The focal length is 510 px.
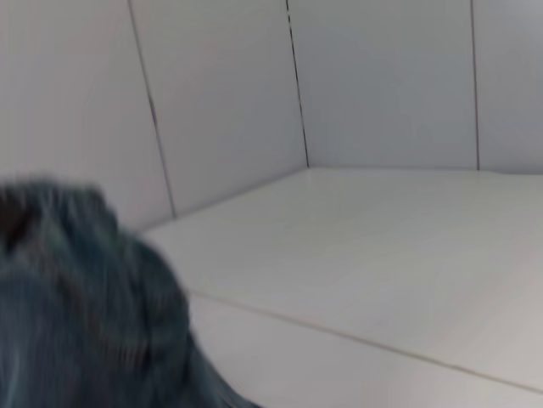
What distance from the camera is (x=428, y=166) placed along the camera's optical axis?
3.295 ft

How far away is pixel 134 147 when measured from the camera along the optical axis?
79.1 cm

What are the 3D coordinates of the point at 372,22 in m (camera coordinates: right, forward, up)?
(0.180, 0.973, 0.343)

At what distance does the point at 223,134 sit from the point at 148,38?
212 millimetres

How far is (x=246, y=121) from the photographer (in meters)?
0.979

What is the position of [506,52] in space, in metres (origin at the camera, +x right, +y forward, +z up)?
(0.378, 0.856, 0.252)

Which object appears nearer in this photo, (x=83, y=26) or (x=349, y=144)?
(x=83, y=26)

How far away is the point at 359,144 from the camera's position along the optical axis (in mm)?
1080

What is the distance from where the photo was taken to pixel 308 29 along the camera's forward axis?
3.458 ft

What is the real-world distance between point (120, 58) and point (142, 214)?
238 millimetres

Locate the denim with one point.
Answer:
(77, 305)

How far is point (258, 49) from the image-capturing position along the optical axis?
3.273 feet

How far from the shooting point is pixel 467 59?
901 mm

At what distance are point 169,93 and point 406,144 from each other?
1.555 feet

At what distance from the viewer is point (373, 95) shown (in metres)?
1.032

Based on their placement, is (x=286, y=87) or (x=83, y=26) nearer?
(x=83, y=26)

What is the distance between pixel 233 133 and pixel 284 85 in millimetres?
186
